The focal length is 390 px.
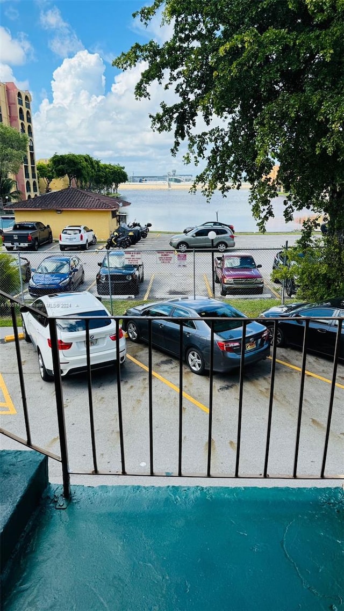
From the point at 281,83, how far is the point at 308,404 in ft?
26.3

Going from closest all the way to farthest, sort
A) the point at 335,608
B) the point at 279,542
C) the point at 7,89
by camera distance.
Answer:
the point at 335,608 → the point at 279,542 → the point at 7,89

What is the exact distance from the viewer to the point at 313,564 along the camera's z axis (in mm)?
1907

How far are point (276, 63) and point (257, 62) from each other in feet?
2.07

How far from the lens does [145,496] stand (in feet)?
7.74

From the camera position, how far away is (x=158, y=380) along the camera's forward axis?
26.1 ft

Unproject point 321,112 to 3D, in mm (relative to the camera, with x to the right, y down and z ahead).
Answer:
(3177, -4116, 8391)

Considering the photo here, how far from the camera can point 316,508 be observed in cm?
229

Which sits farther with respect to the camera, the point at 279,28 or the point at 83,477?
the point at 279,28

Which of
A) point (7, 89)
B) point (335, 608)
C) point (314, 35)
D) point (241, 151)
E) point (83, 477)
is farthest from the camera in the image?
point (7, 89)

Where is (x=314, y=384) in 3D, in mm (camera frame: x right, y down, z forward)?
(2787, 1554, 7723)

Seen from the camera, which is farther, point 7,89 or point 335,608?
point 7,89

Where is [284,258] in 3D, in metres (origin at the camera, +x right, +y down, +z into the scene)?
(4.14, -1.74, 14.55)

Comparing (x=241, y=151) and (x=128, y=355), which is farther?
(x=241, y=151)

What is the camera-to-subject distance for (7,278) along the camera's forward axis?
13.2 m

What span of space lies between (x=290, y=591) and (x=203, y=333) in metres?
6.21

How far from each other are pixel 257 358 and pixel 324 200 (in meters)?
5.54

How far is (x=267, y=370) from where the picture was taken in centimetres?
854

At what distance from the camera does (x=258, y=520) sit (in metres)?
2.19

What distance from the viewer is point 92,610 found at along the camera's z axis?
5.46 feet

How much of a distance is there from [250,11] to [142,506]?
1108 cm

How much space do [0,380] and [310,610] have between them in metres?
7.62

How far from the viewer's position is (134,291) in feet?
49.1
